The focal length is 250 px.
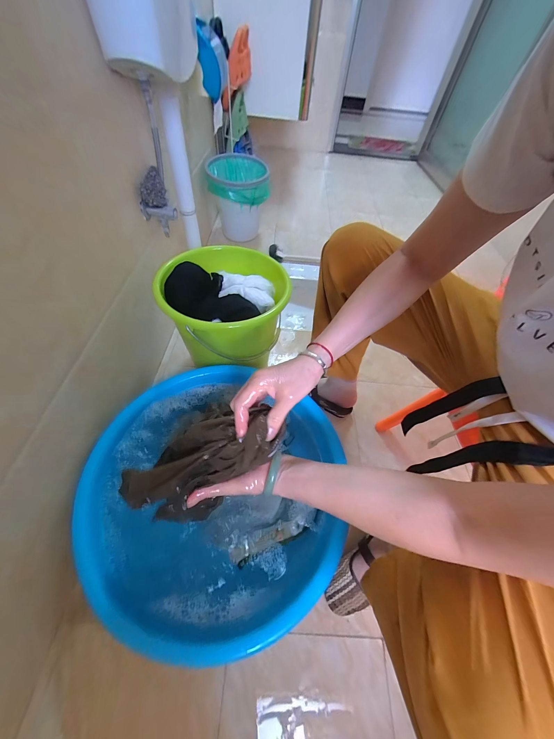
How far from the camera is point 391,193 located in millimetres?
1619

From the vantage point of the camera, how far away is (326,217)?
1.430 metres

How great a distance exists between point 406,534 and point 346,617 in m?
0.423

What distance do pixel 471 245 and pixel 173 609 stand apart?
2.214 feet

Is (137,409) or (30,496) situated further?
(137,409)

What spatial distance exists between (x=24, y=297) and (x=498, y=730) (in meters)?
0.636

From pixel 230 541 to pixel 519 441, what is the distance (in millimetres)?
479

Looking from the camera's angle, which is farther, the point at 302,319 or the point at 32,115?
the point at 302,319

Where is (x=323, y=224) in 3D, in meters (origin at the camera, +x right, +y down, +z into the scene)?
(0.257, -0.802, 1.406)

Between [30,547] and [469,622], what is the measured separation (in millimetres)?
605

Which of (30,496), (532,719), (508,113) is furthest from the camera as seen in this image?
(30,496)

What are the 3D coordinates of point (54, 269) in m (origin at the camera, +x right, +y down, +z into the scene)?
(-0.372, -0.167, 0.424)

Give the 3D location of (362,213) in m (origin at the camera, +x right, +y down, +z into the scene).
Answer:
(0.500, -0.911, 1.483)

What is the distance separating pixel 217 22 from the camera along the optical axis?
863mm

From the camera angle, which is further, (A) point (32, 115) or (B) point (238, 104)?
(B) point (238, 104)

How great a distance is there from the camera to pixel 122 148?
54.8cm

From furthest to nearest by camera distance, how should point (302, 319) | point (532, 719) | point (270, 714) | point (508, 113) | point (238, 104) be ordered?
point (238, 104), point (302, 319), point (270, 714), point (508, 113), point (532, 719)

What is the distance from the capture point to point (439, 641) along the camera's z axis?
0.218m

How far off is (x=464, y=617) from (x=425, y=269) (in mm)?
364

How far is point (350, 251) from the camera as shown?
0.425 meters

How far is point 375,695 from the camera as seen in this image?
46.3 centimetres

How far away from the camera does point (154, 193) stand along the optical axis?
24.44 inches

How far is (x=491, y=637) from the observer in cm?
20.2
